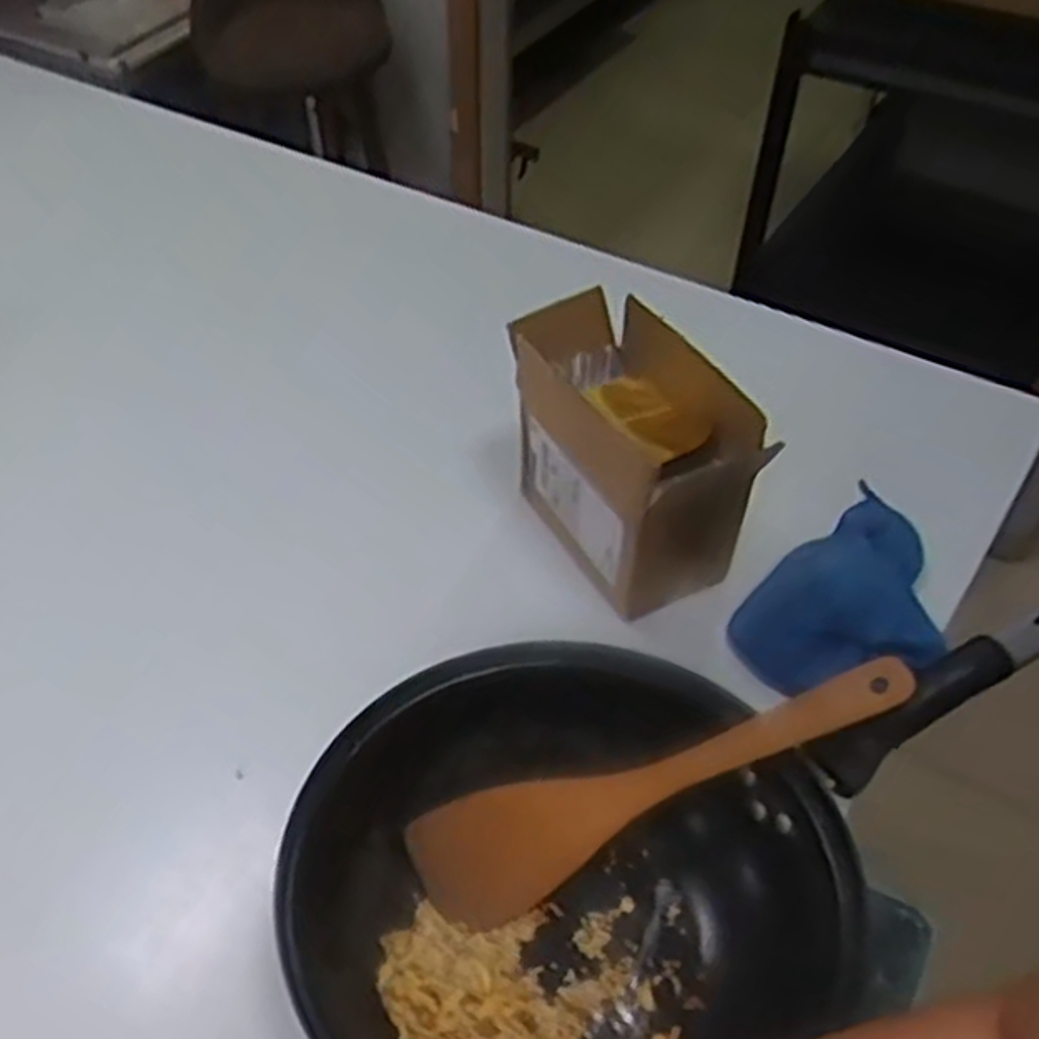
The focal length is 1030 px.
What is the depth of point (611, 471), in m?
0.72
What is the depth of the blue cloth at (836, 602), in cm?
77.0
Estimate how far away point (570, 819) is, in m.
0.61
